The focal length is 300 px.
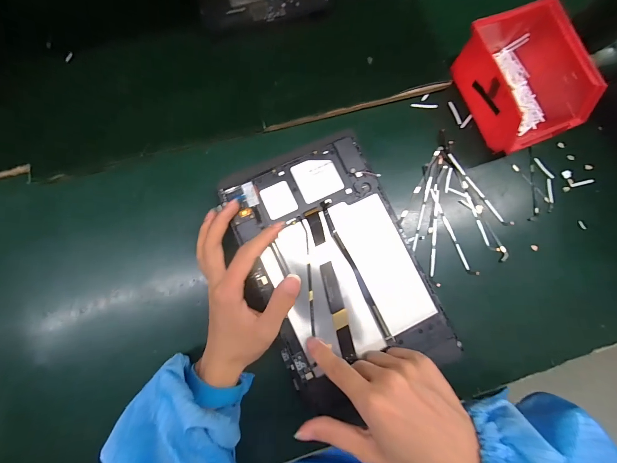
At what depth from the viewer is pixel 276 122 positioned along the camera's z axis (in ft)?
1.136

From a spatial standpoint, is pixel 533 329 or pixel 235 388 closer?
pixel 235 388

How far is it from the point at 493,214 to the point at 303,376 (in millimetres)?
287

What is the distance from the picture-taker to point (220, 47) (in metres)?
0.340

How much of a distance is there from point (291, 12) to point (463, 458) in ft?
1.489

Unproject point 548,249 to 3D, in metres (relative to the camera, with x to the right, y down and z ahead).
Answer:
(0.288, 0.022, 0.353)

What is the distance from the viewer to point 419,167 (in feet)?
1.182

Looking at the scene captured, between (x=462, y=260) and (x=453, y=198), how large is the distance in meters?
0.076

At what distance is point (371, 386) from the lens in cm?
21.9

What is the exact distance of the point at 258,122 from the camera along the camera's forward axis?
345 mm

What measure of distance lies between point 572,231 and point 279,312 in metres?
0.375

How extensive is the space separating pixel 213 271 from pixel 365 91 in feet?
0.919

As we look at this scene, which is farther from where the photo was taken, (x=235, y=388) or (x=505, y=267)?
(x=505, y=267)

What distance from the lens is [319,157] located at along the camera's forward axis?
11.97 inches

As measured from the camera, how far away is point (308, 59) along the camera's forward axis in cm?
35.7

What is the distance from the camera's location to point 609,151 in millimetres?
366

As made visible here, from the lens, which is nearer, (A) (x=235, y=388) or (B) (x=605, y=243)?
(A) (x=235, y=388)

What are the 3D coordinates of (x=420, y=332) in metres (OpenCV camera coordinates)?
(0.106, 0.096, 0.284)

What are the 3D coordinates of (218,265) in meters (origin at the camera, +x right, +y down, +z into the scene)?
(-0.082, 0.031, 0.274)

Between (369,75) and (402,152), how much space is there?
107 millimetres

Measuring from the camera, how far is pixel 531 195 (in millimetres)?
364
